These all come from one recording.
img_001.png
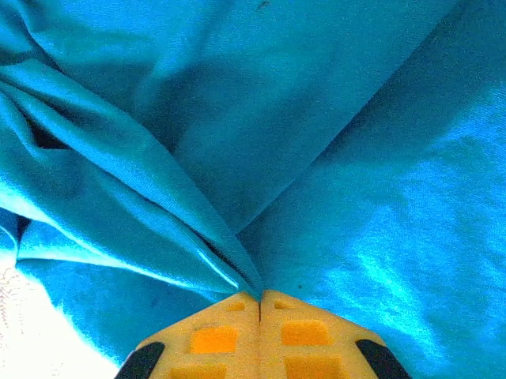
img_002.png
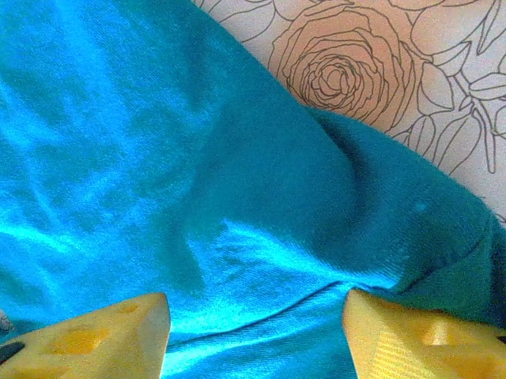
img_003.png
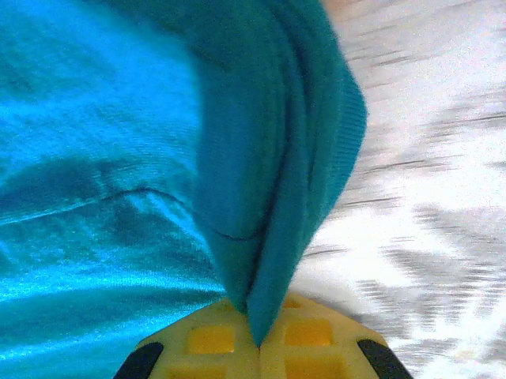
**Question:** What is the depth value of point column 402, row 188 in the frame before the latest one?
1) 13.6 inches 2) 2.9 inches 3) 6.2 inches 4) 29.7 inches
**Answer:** 2

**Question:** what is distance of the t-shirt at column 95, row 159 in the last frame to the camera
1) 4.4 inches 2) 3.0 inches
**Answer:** 2

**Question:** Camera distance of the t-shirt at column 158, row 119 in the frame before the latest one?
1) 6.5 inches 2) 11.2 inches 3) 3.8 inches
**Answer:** 3

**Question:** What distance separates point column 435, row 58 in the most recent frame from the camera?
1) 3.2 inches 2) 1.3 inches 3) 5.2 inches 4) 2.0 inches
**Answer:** 1

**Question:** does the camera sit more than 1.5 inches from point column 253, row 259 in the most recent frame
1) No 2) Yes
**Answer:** 2

